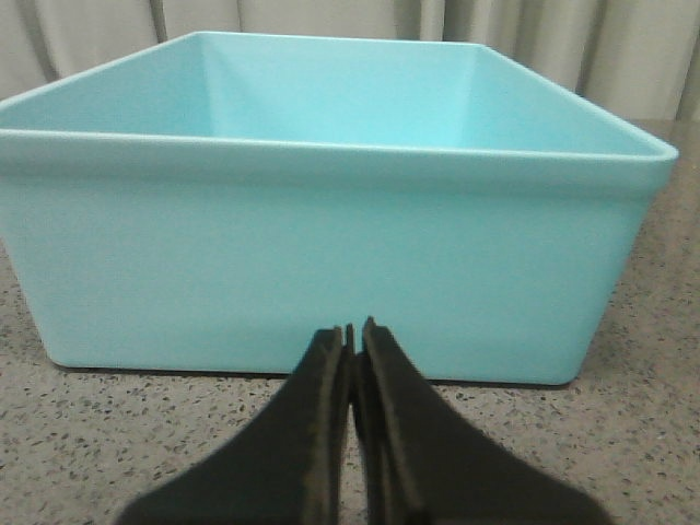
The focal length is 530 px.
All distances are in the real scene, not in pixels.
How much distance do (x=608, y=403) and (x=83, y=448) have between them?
0.646ft

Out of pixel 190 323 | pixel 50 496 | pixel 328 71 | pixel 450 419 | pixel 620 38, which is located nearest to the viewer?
pixel 450 419

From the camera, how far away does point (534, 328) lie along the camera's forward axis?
8.04 inches

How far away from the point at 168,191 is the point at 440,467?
0.137 m

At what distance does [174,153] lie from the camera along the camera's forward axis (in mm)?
169

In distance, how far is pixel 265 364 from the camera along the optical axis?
0.215 m

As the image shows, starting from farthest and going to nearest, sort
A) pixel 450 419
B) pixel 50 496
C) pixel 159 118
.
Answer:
pixel 159 118
pixel 50 496
pixel 450 419

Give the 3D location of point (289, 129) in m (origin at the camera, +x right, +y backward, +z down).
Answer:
(-0.055, -0.477, -0.097)

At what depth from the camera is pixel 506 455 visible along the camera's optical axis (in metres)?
0.070

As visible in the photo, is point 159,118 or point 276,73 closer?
point 159,118

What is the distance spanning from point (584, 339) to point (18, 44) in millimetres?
680

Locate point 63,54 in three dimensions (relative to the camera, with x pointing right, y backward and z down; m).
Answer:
(-0.334, -0.630, -0.214)

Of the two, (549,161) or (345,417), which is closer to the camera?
(345,417)

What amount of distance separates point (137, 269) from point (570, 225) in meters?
0.151

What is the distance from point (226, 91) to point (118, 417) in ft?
1.078

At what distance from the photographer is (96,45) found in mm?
616

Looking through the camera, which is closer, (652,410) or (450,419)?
(450,419)

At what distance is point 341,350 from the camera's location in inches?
4.33

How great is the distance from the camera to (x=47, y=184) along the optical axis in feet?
0.574

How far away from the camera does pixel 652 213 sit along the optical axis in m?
0.398

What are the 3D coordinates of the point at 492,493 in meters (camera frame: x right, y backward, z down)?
(0.016, -0.060, 0.029)

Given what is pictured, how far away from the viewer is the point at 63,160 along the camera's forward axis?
17.1 centimetres

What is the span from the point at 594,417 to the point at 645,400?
27 millimetres
